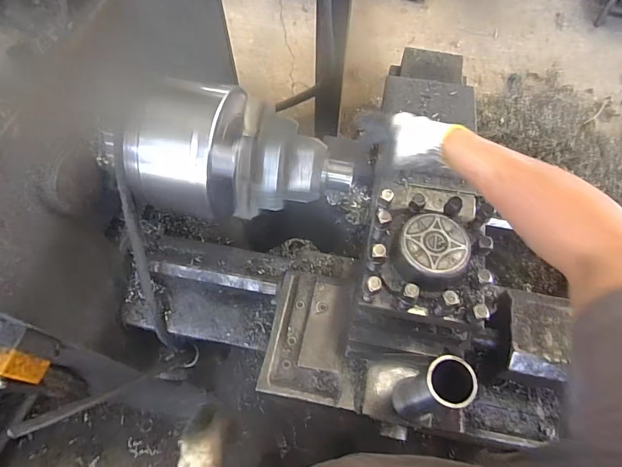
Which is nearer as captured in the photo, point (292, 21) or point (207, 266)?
point (207, 266)

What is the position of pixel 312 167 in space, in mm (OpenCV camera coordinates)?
(3, -95, 586)

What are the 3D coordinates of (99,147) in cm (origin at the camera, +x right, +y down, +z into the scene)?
(-28.9, -11.8, 56.6)

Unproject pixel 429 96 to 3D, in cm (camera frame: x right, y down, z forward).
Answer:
(23.8, -27.3, 78.8)

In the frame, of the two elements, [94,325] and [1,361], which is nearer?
[1,361]

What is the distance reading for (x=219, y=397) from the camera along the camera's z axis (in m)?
1.351

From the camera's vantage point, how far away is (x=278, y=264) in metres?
0.719

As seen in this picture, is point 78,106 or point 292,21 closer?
point 78,106

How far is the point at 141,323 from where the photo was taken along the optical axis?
0.765 m

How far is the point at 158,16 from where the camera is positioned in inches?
27.33

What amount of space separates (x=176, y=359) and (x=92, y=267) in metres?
0.272

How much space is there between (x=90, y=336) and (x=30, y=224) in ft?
0.779

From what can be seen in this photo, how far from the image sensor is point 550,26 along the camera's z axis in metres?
2.225

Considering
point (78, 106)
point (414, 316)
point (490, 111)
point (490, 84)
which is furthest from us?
point (490, 84)

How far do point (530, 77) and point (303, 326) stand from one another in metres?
2.065

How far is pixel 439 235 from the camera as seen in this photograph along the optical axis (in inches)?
18.43

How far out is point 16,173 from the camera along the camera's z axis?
47.7 centimetres

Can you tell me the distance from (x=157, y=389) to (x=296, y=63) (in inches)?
65.98

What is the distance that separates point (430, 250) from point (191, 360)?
1.993ft

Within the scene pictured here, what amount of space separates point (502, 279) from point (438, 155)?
0.436 m

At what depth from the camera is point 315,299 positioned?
2.152 ft

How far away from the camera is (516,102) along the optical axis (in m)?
1.893

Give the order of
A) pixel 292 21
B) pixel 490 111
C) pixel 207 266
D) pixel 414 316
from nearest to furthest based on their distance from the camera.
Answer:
1. pixel 414 316
2. pixel 207 266
3. pixel 490 111
4. pixel 292 21
